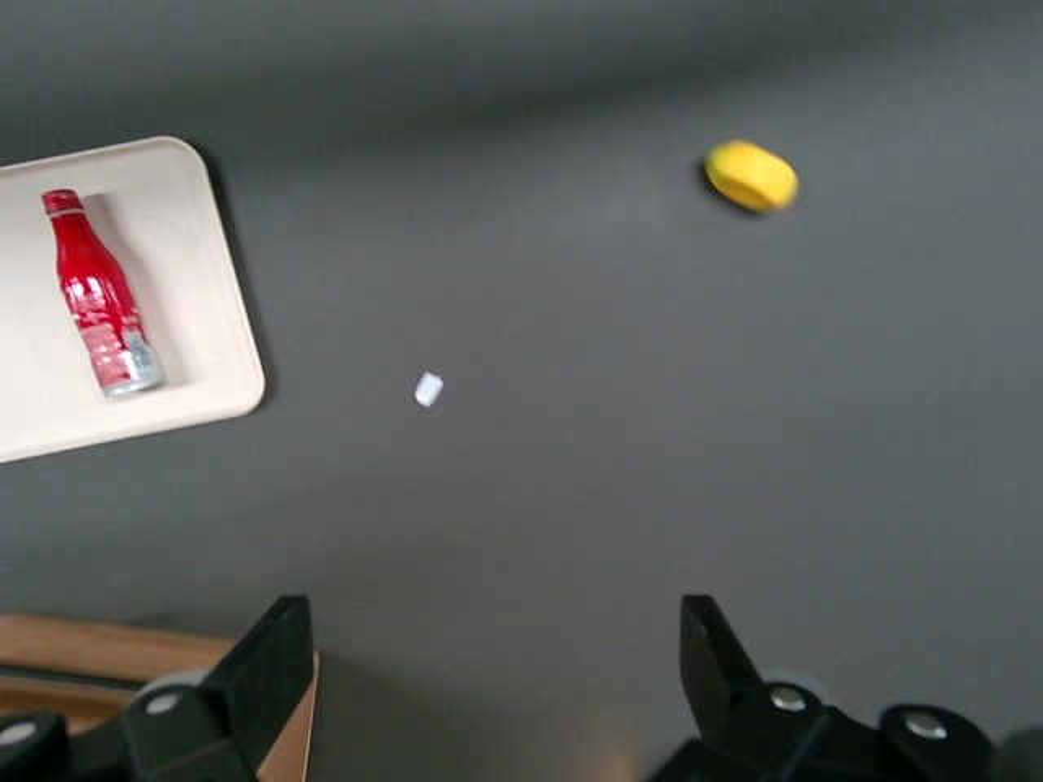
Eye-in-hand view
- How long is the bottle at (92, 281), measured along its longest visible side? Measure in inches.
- I'd say 7.5 in.
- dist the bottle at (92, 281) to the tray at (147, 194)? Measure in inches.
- Approximately 3.8 in.
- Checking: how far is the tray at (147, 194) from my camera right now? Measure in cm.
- Around 59.1 cm.
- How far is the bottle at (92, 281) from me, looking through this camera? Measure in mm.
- It's 570 mm away.
